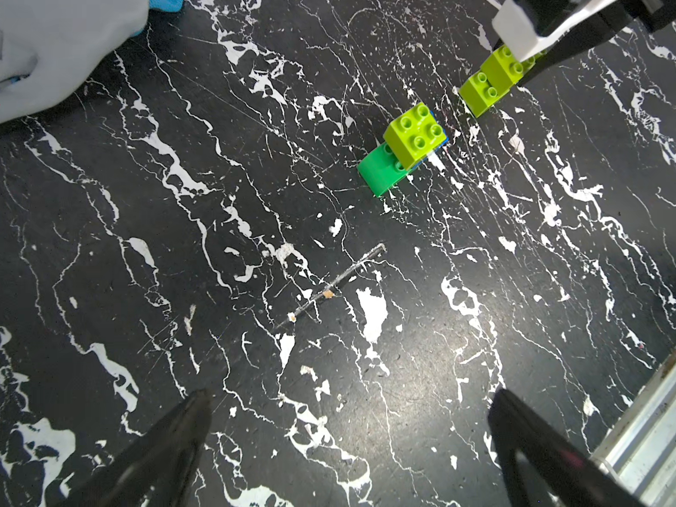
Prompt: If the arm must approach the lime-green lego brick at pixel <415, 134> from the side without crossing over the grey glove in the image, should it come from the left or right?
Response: right

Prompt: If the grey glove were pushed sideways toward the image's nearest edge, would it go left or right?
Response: left

